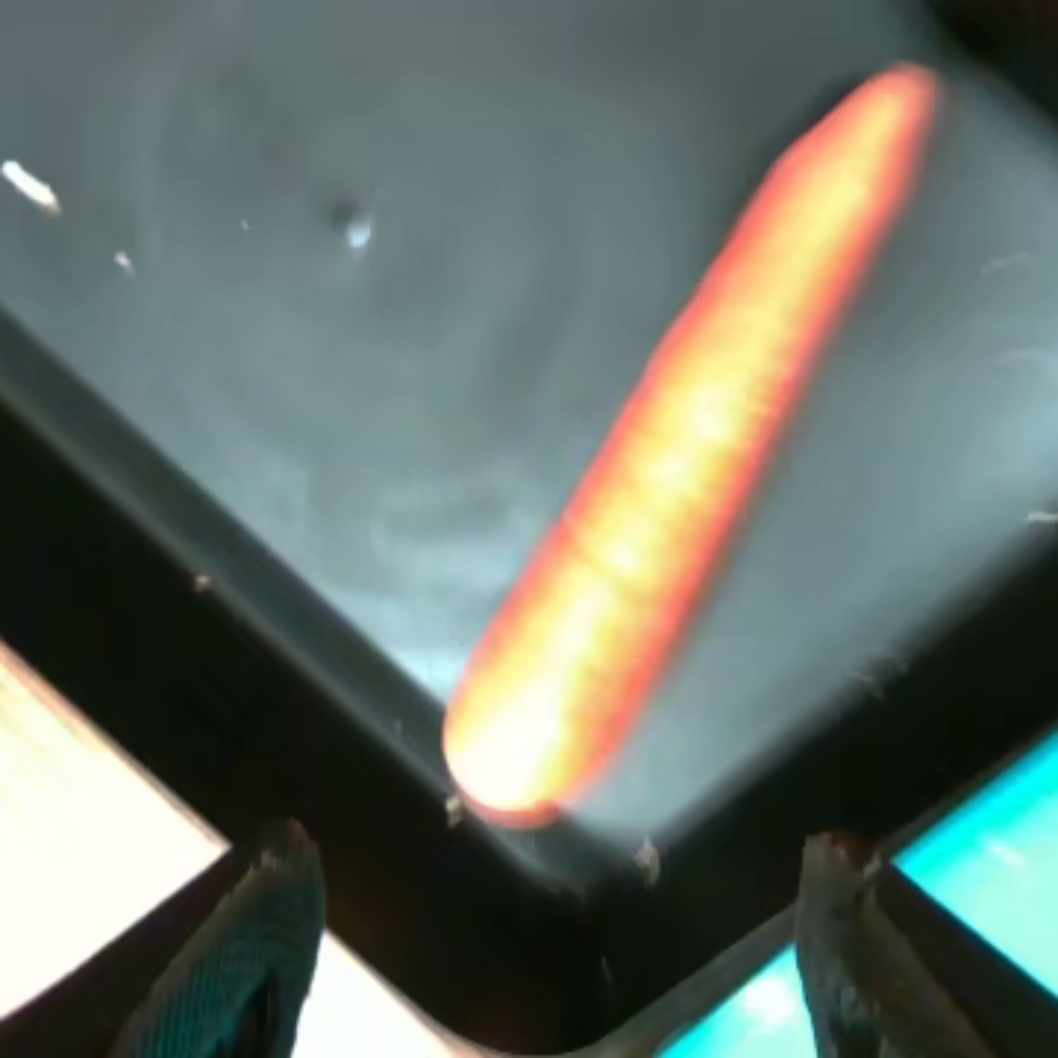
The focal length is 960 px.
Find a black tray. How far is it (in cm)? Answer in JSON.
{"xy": [515, 927], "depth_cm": 20.1}
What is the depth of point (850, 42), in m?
0.142
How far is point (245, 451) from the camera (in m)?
0.196
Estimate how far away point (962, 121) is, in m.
0.141
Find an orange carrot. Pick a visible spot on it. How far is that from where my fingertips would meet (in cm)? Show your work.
Where the fingertips would meet: at (551, 869), depth ≈ 9.5 cm
Orange carrot: at (568, 662), depth ≈ 17.1 cm
Forward = object depth - fingertip depth = 17.1 - 9.5 = 7.6 cm
Right of the fingertips ≈ 0.2 cm
Down from the fingertips ≈ -1.0 cm
Distance = √(forward² + right² + down²) = √(7.6² + 0.2² + (-1.0)²) = 7.7 cm
